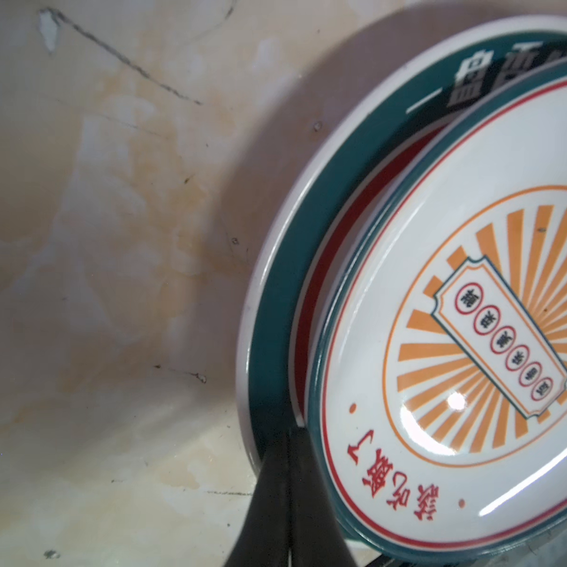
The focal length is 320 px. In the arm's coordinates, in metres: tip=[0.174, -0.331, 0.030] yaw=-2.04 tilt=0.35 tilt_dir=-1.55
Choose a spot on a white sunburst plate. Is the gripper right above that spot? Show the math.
White sunburst plate: pixel (516, 320)
Spot straight below the gripper: (263, 406)
Error right in the picture ≈ 0.095 m
Error up in the picture ≈ 0.025 m
Picture right, in the arm's axes = (cos(yaw), sin(yaw)) = (cos(-2.04), sin(-2.04)) = (-0.452, -0.892)
Picture up, in the arm's axes = (-sin(yaw), cos(yaw)) = (0.892, -0.452)
Move = error right × picture right + error up × picture up = 0.095 × (-0.452, -0.892) + 0.025 × (0.892, -0.452) = (-0.021, -0.096) m
New position = tip + move = (0.174, -0.331) + (-0.021, -0.096) = (0.153, -0.427) m
Distance to move = √((-0.021)² + (-0.096)²) = 0.098 m
Lined up (within 0.02 m)? 0.098 ≥ 0.02, so no
